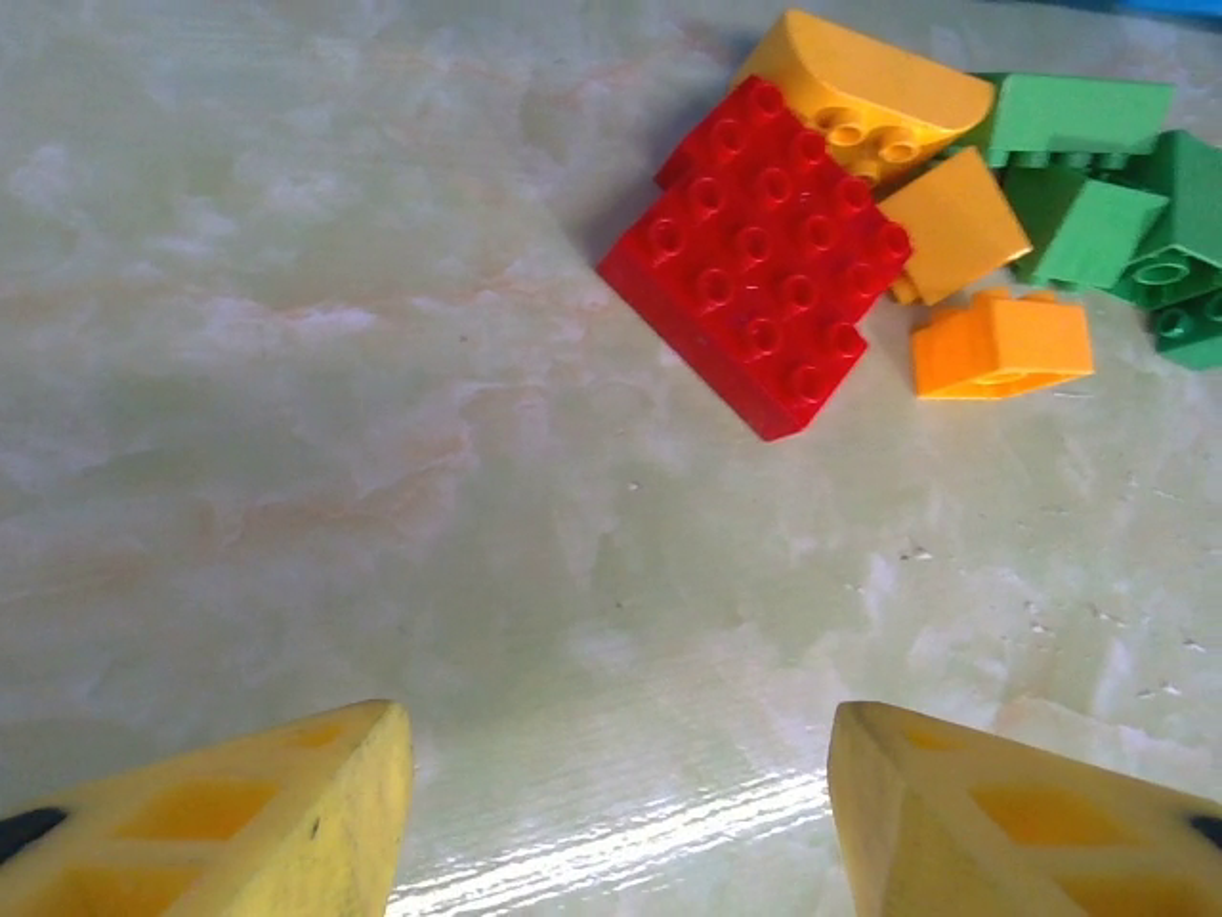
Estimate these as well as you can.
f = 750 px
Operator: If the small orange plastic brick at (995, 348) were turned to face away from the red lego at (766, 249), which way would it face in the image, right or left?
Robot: Right
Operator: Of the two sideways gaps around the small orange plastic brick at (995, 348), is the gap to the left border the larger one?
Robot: Yes
